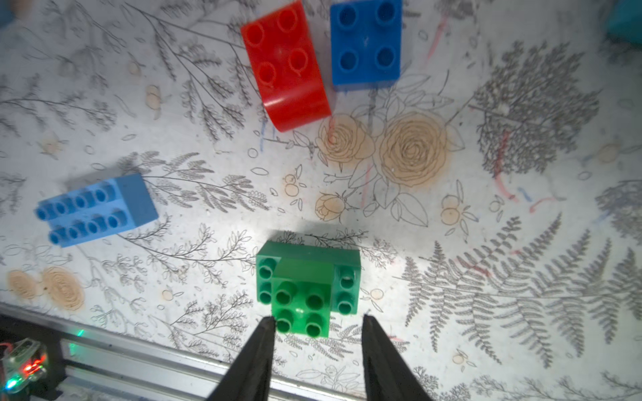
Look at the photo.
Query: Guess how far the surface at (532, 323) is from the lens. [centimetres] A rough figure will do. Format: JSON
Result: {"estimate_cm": 14}
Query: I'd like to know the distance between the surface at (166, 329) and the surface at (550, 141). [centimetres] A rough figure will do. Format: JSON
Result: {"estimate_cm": 29}
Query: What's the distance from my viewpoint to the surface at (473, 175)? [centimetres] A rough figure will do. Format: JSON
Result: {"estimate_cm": 13}
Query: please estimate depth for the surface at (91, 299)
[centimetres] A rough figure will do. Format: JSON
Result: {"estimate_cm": 19}
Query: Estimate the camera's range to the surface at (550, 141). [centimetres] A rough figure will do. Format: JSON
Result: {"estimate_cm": 12}
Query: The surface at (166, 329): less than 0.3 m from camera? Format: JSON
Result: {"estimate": true}
